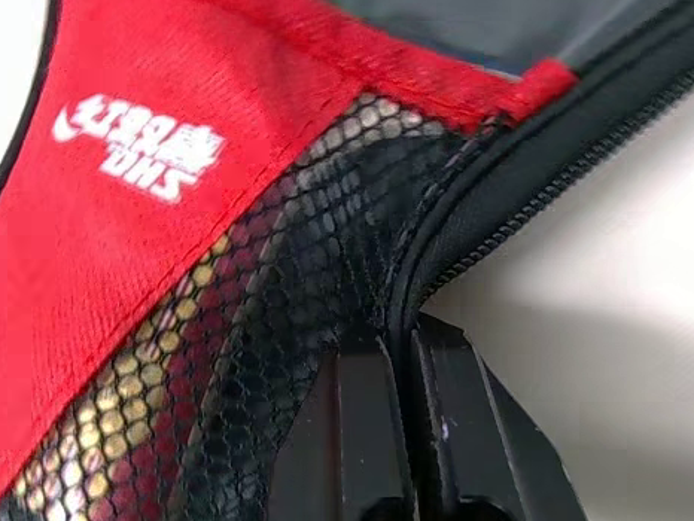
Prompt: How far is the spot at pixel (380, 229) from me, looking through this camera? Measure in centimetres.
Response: 9.9 cm

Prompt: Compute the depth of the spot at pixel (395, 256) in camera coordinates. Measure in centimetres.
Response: 9.5 cm

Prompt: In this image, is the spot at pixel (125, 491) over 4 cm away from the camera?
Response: yes

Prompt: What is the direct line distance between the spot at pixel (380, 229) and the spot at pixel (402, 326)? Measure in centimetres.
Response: 2.0 cm

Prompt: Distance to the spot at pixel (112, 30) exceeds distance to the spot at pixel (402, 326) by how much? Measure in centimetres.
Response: 3.6 cm

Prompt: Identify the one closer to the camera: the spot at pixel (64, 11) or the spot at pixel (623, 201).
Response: the spot at pixel (623, 201)

